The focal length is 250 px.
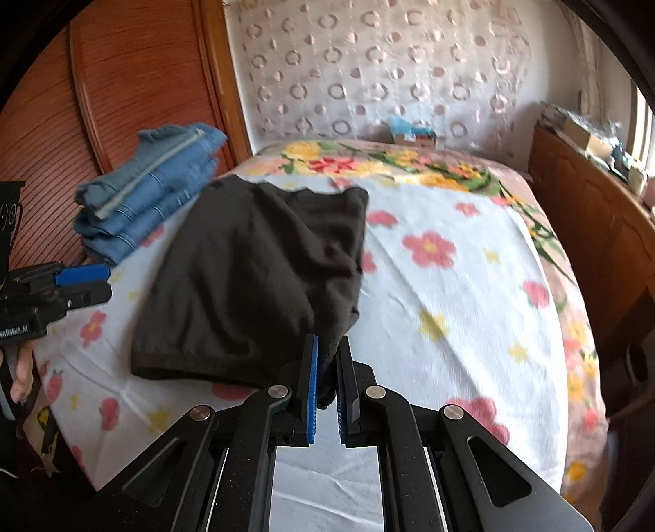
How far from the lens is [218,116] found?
41.04 inches

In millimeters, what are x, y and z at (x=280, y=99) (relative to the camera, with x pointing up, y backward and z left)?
(1499, -1710, 348)

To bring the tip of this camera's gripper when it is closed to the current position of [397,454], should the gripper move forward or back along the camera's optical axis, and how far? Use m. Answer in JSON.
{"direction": "back", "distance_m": 0.076}

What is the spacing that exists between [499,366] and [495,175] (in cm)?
121.3

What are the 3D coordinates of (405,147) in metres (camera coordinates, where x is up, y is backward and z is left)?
(0.723, -1.203, -0.435)

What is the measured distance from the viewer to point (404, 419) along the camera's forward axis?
6.5 centimetres

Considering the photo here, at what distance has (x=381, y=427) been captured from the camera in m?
0.069

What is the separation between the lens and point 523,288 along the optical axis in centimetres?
22.1

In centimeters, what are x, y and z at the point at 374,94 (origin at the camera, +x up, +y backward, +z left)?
(137.3, -150.2, -36.9)

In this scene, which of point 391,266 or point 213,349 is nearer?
point 213,349

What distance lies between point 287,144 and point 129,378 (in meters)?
1.434

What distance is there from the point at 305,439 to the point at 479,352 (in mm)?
178

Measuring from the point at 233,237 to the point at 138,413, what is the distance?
0.202m

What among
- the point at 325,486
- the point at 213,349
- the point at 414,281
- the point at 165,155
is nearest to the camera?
the point at 325,486

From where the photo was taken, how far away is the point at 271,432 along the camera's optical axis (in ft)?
0.222

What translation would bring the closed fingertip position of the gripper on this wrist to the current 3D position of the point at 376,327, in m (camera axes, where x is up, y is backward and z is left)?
(0.002, -0.080, -0.042)

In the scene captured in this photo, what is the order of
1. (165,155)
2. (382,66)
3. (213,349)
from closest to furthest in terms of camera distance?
(213,349) → (165,155) → (382,66)

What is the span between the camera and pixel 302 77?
152.3 centimetres

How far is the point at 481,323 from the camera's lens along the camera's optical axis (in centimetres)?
20.3

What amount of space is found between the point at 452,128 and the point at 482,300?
1.868 metres

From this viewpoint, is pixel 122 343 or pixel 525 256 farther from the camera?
pixel 525 256

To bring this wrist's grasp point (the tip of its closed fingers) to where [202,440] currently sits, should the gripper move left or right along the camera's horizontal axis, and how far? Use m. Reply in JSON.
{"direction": "left", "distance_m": 0.035}

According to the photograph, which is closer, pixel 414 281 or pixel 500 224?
pixel 414 281

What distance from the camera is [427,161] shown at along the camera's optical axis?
1.069m

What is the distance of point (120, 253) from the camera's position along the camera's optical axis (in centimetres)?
27.8

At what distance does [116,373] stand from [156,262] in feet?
0.501

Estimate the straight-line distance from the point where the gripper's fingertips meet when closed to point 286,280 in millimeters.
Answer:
95
